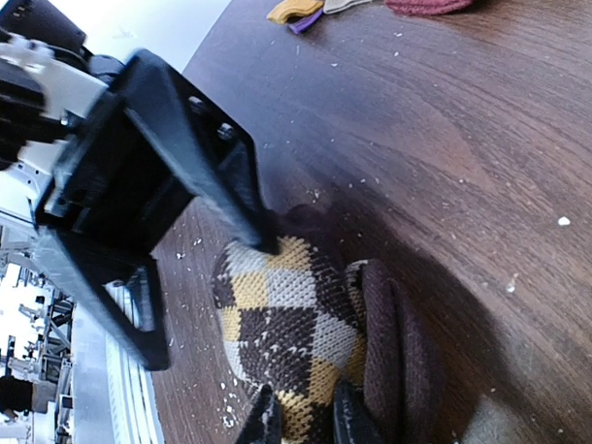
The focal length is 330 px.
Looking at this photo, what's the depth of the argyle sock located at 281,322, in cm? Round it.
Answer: 9 cm.
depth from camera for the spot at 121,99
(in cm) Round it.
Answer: 11 cm.
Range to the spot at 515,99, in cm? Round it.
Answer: 10 cm.
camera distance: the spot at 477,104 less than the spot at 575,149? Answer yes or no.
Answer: No.
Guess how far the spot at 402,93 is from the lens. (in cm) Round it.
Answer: 14 cm.
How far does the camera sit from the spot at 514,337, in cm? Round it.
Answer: 8 cm.
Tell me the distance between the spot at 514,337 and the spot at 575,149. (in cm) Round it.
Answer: 6 cm.
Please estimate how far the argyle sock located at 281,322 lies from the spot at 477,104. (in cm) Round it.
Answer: 10 cm.
